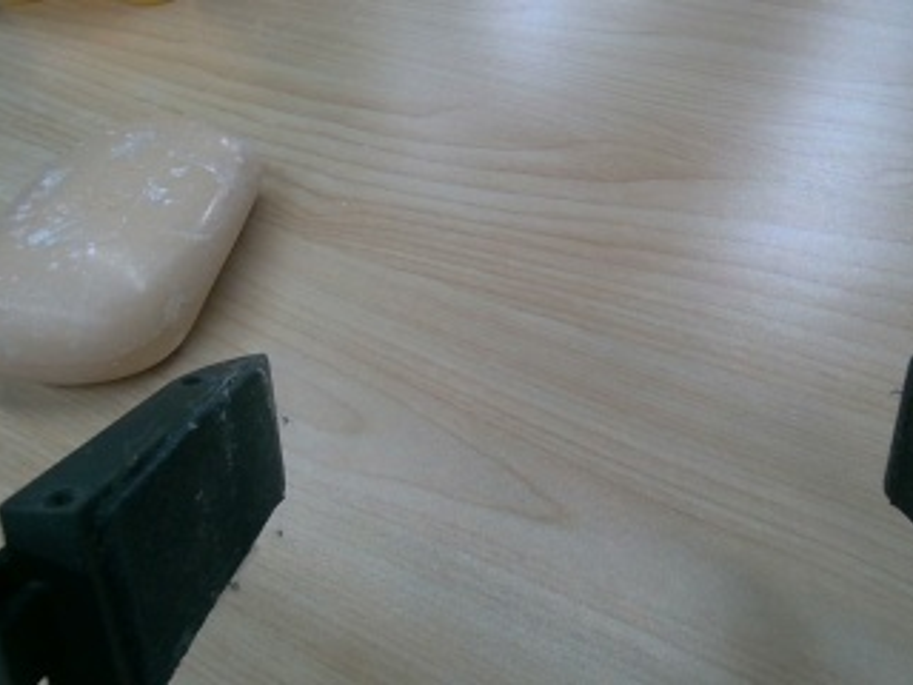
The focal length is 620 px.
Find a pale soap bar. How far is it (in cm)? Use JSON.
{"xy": [95, 266], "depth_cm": 13.4}
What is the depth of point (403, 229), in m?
0.18
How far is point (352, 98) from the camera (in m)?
0.23
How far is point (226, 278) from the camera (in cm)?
17.0
